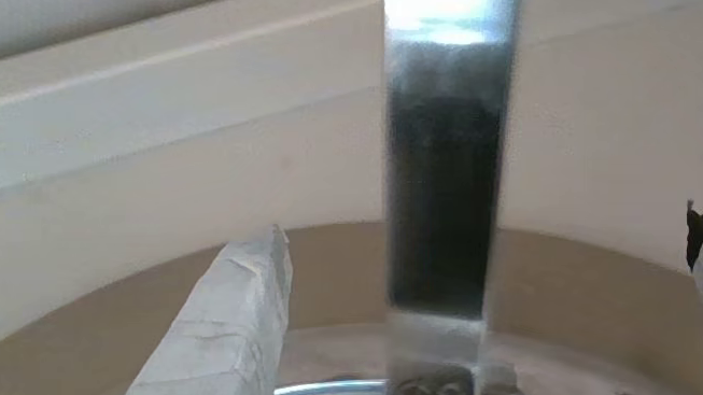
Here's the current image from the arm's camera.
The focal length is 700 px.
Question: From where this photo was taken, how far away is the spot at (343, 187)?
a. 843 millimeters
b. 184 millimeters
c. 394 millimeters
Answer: b

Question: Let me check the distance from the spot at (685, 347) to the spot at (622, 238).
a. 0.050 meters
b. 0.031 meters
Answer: b

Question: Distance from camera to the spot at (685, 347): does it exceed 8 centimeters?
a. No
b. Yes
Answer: b

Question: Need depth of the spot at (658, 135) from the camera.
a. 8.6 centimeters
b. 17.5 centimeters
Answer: b

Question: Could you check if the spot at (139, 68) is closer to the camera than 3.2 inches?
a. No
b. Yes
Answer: a

